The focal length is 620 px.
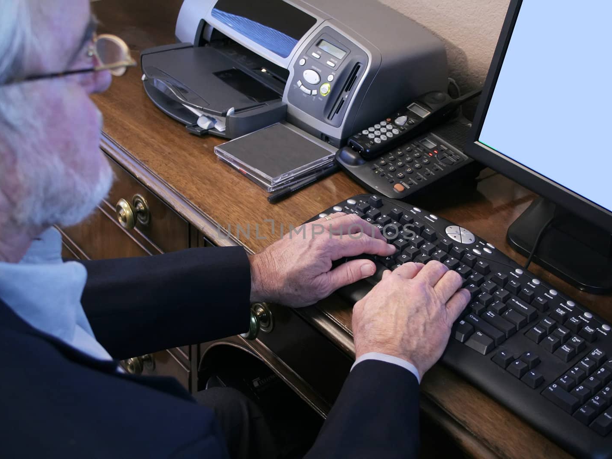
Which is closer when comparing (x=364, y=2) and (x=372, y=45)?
(x=372, y=45)

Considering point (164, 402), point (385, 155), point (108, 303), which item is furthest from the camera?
point (385, 155)

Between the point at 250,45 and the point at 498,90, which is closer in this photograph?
the point at 498,90

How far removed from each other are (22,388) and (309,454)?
0.30 m

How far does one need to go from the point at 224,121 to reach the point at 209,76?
0.13 m

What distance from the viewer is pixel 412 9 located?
1294 millimetres

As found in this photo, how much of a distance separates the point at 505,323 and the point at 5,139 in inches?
22.2

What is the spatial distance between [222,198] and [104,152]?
0.27m

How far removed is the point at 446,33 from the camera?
1.24 metres

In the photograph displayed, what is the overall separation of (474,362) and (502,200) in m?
0.42

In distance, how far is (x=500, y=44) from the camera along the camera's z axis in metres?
0.85

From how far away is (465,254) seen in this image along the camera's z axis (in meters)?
0.81

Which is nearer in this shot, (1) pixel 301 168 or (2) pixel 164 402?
(2) pixel 164 402

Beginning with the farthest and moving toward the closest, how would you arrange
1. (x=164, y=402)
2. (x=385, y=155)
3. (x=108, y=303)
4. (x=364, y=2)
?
(x=364, y=2), (x=385, y=155), (x=108, y=303), (x=164, y=402)

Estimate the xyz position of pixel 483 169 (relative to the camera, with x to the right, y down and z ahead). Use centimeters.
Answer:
(32, -11, 110)

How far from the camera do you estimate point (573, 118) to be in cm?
81

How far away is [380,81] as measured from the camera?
1018 millimetres

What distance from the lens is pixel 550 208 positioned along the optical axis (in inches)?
38.0

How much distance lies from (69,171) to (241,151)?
42 cm

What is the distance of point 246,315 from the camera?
35.1 inches

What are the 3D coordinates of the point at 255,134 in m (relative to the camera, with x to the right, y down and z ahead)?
(-0.09, -0.16, 1.06)

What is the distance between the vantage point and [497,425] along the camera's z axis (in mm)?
656

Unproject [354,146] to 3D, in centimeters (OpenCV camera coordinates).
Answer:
(8, -13, 101)
